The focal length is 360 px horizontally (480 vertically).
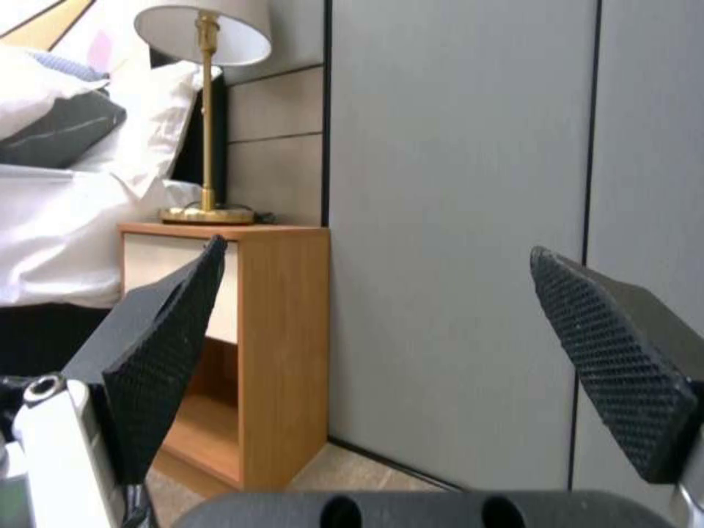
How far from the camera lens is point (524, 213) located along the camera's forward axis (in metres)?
0.67

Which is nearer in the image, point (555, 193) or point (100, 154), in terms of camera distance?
point (555, 193)

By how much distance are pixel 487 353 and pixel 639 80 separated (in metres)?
0.43

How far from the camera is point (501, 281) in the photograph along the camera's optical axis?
27.59 inches

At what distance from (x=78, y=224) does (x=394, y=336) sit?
0.73 meters

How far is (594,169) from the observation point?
23.94 inches

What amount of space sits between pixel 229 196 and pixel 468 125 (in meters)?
0.72

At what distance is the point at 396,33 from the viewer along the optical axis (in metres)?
0.79

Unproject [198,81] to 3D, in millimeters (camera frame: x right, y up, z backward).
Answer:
(-456, 412, -1056)

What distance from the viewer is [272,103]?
992mm

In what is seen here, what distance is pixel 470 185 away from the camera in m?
0.72

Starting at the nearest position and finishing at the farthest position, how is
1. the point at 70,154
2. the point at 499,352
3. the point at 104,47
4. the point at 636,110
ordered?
the point at 636,110, the point at 499,352, the point at 70,154, the point at 104,47

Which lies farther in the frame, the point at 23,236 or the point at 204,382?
the point at 204,382

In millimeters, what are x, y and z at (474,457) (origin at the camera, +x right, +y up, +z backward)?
(256, -299, -744)

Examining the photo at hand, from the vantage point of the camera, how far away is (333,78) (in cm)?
88.7

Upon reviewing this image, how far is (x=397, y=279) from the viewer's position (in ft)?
2.70

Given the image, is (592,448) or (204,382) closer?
(592,448)

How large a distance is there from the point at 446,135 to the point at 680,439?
72.8cm

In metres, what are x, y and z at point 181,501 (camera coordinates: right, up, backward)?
(-0.335, -0.346, -0.701)

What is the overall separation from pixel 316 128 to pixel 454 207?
1.284 ft

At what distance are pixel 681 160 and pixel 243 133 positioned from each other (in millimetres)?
988

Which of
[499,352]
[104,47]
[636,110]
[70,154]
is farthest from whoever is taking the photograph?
[104,47]

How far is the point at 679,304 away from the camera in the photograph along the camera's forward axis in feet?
1.83
